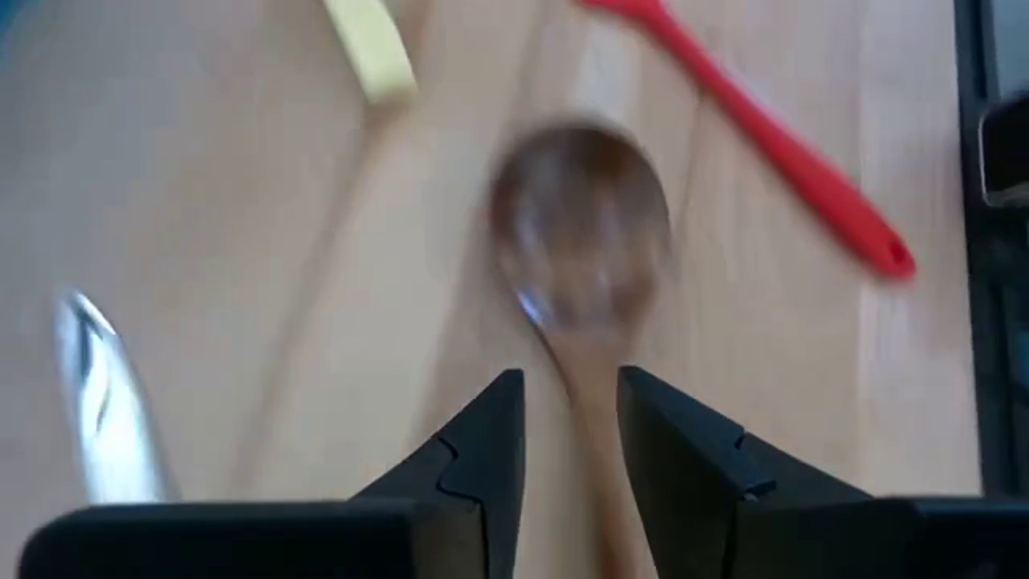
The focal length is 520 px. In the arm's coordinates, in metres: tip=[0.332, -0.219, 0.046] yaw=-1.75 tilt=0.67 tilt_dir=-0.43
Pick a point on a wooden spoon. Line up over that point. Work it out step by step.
Wooden spoon: at (582, 242)
Where the gripper would land: (516, 408)
Error right in the picture ≈ 0.020 m
Error up in the picture ≈ 0.053 m
Picture right, in the arm's axes = (cos(yaw), sin(yaw)) = (cos(-1.75), sin(-1.75)) = (-0.178, -0.984)
Picture up, in the arm's axes = (-sin(yaw), cos(yaw)) = (0.984, -0.178)
Move = error right × picture right + error up × picture up = 0.020 × (-0.178, -0.984) + 0.053 × (0.984, -0.178) = (0.049, -0.029) m
New position = tip + move = (0.332, -0.219) + (0.049, -0.029) = (0.381, -0.248) m
Distance to move = √(0.049² + (-0.029)²) = 0.057 m
Lined up before the move (within 0.02 m)? 0.057 ≥ 0.02, so no
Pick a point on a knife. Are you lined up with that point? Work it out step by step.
Knife: at (110, 401)
Where the gripper would land: (516, 408)
Error right in the picture ≈ -0.118 m
Error up in the picture ≈ 0.001 m
Picture right, in the arm's axes = (cos(yaw), sin(yaw)) = (cos(-1.75), sin(-1.75)) = (-0.178, -0.984)
Picture up, in the arm's axes = (-sin(yaw), cos(yaw)) = (0.984, -0.178)
Move = error right × picture right + error up × picture up = -0.118 × (-0.178, -0.984) + 0.001 × (0.984, -0.178) = (0.022, 0.116) m
New position = tip + move = (0.332, -0.219) + (0.022, 0.116) = (0.354, -0.103) m
Distance to move = √(0.022² + 0.116²) = 0.118 m
Lined up (within 0.02 m)? 0.118 ≥ 0.02, so no
